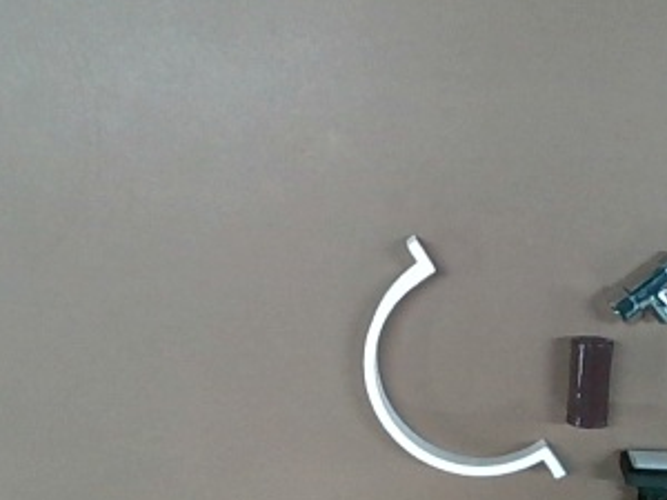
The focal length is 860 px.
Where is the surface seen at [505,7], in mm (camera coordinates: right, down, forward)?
(117, -162, 595)

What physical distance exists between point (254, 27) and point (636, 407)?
0.381 metres

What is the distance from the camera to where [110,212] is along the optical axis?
0.642 meters

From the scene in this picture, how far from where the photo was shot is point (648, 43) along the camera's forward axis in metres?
0.585

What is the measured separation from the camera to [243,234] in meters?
0.630

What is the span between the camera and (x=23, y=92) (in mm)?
643

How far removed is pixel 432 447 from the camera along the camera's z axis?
0.619 m

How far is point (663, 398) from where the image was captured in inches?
23.59

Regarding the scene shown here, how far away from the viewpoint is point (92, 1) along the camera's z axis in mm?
632

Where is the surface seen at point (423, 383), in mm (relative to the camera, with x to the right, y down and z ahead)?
(66, 98, 621)

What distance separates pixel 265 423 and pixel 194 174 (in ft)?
0.620

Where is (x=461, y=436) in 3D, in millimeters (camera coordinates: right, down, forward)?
(94, 138, 621)

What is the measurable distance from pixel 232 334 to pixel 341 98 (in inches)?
7.33

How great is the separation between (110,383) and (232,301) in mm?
115

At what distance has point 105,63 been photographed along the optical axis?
634 millimetres

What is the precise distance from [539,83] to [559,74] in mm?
15

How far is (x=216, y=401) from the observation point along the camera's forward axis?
2.107 ft

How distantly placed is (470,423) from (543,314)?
0.096 m
